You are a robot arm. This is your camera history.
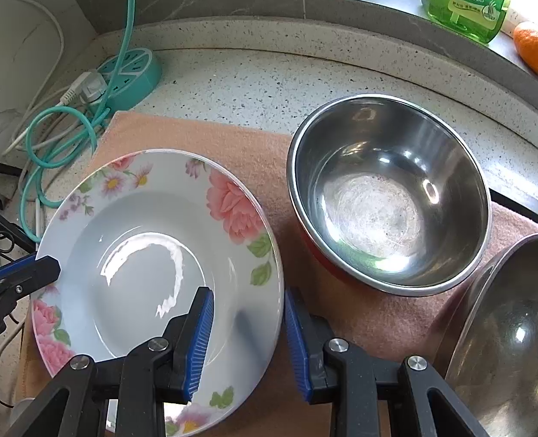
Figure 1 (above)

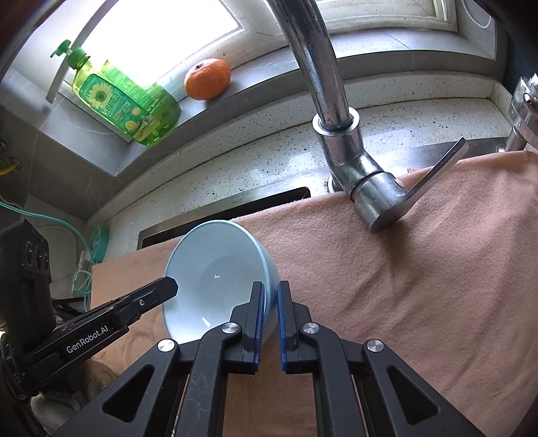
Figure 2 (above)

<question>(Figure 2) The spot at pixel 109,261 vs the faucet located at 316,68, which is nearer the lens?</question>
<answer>faucet located at 316,68</answer>
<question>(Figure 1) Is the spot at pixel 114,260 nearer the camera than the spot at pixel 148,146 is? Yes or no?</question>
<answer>yes</answer>
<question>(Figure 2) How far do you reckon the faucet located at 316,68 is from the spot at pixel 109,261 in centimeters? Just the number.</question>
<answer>48.5</answer>
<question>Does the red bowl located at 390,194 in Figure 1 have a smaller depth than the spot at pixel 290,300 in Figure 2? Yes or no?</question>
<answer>no</answer>
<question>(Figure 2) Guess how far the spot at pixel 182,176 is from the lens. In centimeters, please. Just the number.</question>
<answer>36.8</answer>
